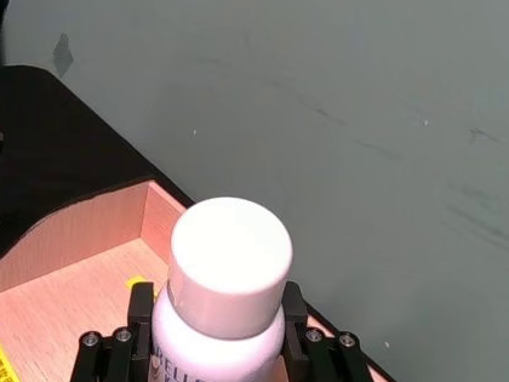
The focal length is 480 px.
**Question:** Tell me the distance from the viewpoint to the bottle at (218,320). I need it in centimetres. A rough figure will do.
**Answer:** 13 cm.

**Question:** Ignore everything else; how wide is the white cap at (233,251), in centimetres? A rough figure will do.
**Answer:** 3 cm.

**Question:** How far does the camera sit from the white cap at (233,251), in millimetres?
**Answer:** 133 mm.

